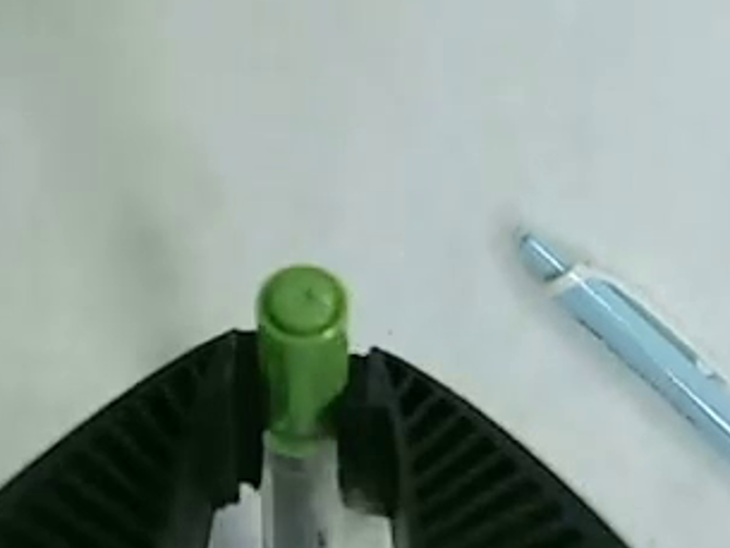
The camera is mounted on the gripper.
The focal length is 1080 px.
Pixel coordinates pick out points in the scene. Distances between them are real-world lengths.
point-to-point distance pixel <621, 271>–pixel <245, 274> = 8.6 cm
pixel <489, 94> camera distance = 24.0 cm
sensor-to-pixel <417, 144> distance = 24.0 cm
pixel <623, 156> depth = 24.4 cm
distance pixel <245, 56> to pixel <623, 156> = 8.8 cm
distance between pixel <417, 144> and pixel <96, 8> = 7.6 cm
